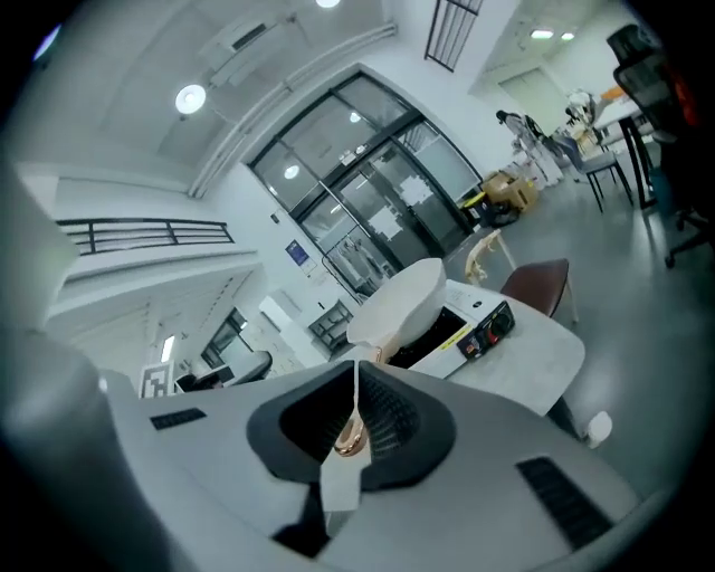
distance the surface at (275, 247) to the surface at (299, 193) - 1.13m.
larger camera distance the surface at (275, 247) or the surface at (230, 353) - The surface at (230, 353).
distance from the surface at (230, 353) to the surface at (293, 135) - 5.75m.
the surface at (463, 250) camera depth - 2.49m.
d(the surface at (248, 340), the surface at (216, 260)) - 1.89m.
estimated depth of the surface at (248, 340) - 3.14m.
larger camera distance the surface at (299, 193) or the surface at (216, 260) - The surface at (299, 193).
